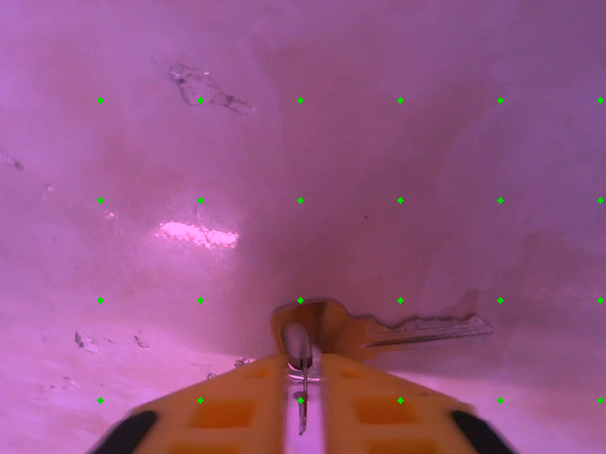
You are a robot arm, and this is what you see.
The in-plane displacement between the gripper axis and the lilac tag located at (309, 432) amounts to 0.1 centimetres to the right and 3.0 centimetres down.
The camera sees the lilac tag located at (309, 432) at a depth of 11.0 centimetres.
